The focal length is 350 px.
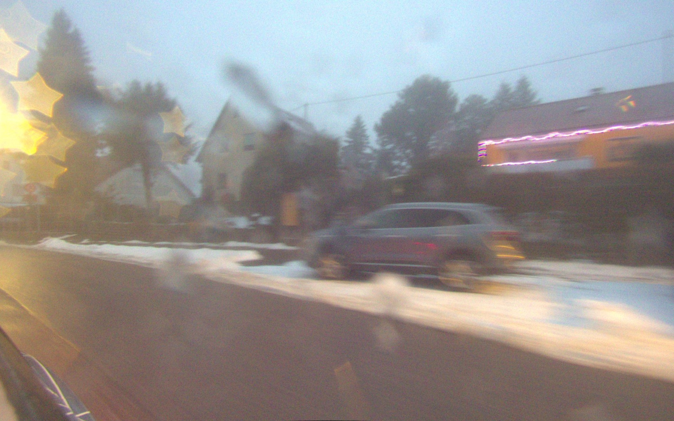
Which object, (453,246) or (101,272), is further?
(101,272)

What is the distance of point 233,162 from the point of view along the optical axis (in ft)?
87.3

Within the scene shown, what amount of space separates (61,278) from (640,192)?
13.5m

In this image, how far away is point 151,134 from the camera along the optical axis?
66.6 feet

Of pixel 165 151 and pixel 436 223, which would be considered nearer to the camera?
pixel 436 223

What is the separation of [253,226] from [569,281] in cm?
1112

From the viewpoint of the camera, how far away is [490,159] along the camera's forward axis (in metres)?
12.4

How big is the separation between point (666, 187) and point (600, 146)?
15.6 m

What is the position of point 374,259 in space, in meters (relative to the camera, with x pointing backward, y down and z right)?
(-7.00, 0.98, 0.86)

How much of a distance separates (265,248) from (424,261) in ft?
26.5

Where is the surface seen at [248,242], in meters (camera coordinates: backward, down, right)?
(-14.34, 1.31, -3.40)

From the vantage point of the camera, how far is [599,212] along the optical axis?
8.29 m

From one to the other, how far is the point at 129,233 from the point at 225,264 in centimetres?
1174

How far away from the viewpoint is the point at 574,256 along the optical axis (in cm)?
872

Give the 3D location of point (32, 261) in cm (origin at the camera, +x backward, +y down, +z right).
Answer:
(-1222, 176, -1044)

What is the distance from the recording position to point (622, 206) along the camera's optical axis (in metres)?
8.12

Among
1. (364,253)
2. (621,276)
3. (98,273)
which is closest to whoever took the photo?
(364,253)

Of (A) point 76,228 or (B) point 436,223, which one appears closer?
(B) point 436,223

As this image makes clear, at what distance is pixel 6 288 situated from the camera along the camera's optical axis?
287 inches

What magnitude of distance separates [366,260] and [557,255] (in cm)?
542

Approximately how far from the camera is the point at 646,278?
7.39 m

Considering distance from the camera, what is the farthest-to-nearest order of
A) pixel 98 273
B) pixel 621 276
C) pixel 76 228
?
1. pixel 76 228
2. pixel 98 273
3. pixel 621 276

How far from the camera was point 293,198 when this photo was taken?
518 inches
